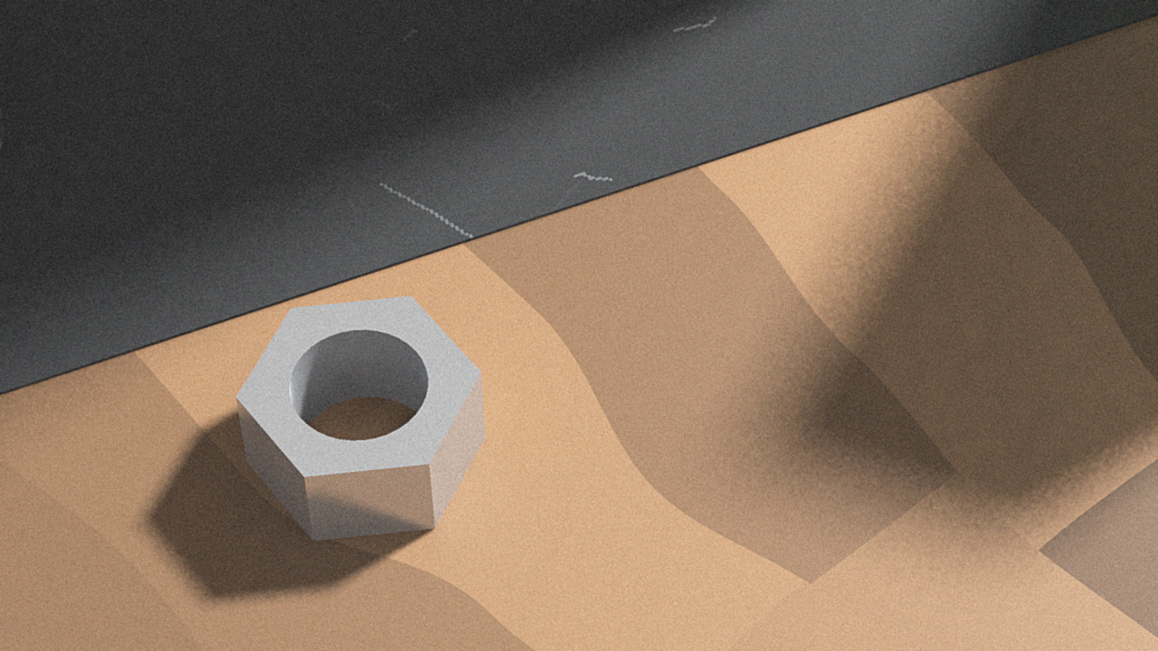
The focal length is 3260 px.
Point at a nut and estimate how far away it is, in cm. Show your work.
Position in the image: (353, 366)
Edge pixels: (242, 430), (482, 406)
Size in the image = √((482 − 242)² + (430 − 406)²) = 241 px
Physical size ≈ 3.6 cm
Distance = focal length × physical size / size in the image = 3260 × 3.6 / 241 = 48.7 cm
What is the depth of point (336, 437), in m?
0.506
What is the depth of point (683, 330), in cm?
51.8
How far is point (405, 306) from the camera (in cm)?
50.0
